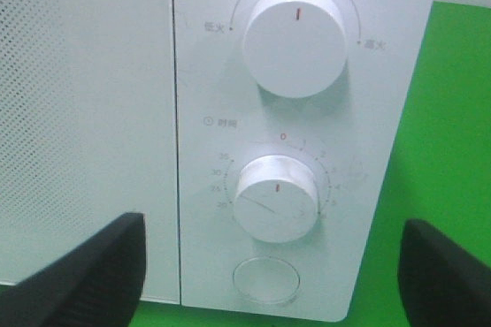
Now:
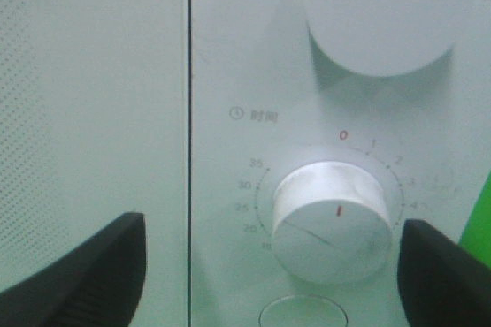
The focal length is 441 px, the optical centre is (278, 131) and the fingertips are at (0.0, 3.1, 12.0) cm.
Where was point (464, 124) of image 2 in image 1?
[364, 129]
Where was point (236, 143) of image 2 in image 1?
[209, 142]
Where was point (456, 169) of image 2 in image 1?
[364, 161]
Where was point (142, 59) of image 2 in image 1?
[144, 85]
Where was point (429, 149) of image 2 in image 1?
[343, 147]
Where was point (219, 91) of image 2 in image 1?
[196, 106]
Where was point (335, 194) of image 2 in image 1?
[274, 176]
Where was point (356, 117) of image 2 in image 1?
[291, 124]
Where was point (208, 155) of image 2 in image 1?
[190, 151]
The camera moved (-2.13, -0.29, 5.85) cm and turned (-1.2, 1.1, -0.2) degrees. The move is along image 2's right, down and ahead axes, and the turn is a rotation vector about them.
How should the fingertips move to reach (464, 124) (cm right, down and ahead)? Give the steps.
Same point in image 1: (364, 129)
Lens distortion: small
Corrected for the turn = (364, 129) rotated by (1.2, -1.1, 0.2) degrees = (355, 120)
Shift in x = 355 - 464 = -109 px
Pixels from centre = 355 - 278 = 77 px
Depth = (focal length * move right - pixels from centre * move ahead) / shift = (441 * (-2.13) - 77 * 5.85) / (-109) = (-939.33 - 450.45) / (-109) = -1389.78 / (-109) = 12.8 cm
Right of the camera = (x - centre x) * depth / focal length = (464 - 278) * 12.8 / 441 = 5.4 cm
Down from the camera = (y - centre y) * depth / focal length = (124 - 131) * 12.8 / 441 = -0.2 cm
From the fingertips = (right, down, depth) - fingertips = (5.4, -0.2, 12.8) - (0.0, 3.1, 12.0) = (5.4, -3.3, 0.8) cm
Would the fingertips close on that exact spot? no
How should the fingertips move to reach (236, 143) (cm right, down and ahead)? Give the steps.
Same point in image 1: (209, 142)
Lens distortion: small
Corrected for the turn = (209, 142) rotated by (1.2, -1.1, 0.2) degrees = (200, 133)
Shift in x = 200 - 236 = -36 px
Pixels from centre = 200 - 278 = -78 px
Depth = (focal length * move right - pixels from centre * move ahead) / shift = (441 * (-2.13) - (-78) * 5.85) / (-36) = (-939.33 - (-456.3)) / (-36) = -483.03 / (-36) = 13.4 cm
Right of the camera = (x - centre x) * depth / focal length = (236 - 278) * 13.4 / 441 = -1.3 cm
Down from the camera = (y - centre y) * depth / focal length = (143 - 131) * 13.4 / 441 = 0.4 cm
From the fingertips = (right, down, depth) - fingertips = (-1.3, 0.4, 13.4) - (0.0, 3.1, 12.0) = (-1.3, -2.7, 1.4) cm
Would the fingertips close on that exact spot? no
